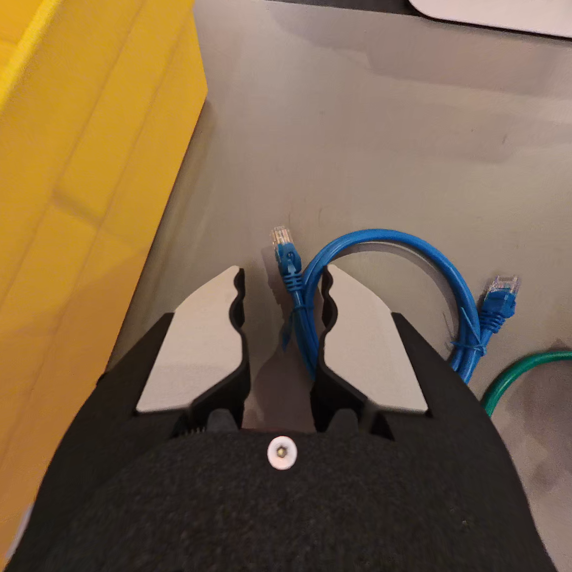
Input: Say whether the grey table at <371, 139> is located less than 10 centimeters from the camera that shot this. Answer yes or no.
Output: No.
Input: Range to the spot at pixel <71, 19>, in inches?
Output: 2.8 inches.
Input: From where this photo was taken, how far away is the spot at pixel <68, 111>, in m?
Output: 0.078 meters.
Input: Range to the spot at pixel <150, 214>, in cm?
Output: 14.5 centimeters.
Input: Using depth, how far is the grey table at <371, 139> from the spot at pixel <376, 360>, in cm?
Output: 17.6 centimeters.
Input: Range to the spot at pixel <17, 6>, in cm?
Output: 14.1 centimeters.
